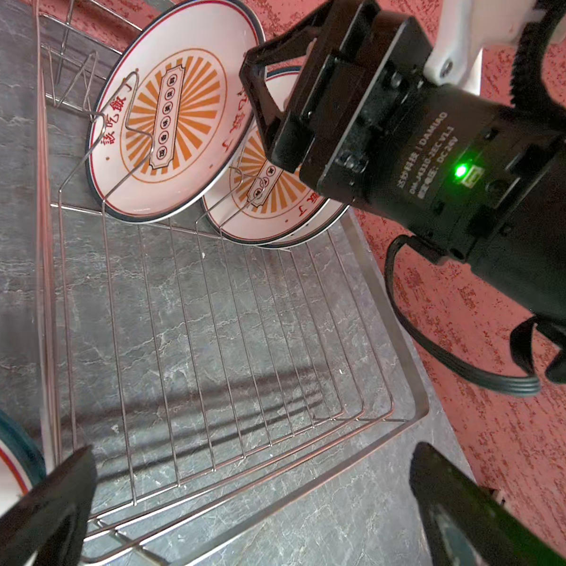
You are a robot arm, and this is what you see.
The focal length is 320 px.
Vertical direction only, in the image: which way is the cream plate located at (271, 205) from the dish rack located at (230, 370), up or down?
up
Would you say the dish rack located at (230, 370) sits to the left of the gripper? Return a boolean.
true
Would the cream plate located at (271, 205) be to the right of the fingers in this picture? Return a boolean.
true
